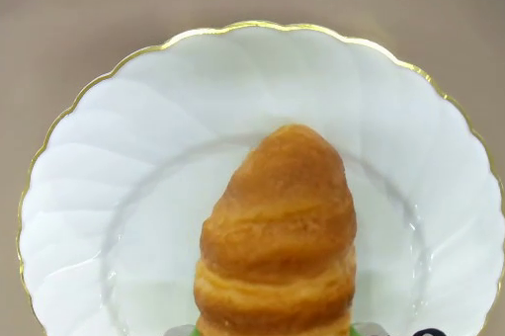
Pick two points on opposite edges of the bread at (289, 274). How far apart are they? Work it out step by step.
Real span ≈ 4.8 cm
Edges: (196, 270), (354, 277)
Span in pixels = sqrt((354 - 196)^2 + (277 - 270)^2) = 158 px
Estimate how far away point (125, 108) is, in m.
0.109
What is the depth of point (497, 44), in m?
0.107
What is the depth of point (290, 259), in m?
0.094
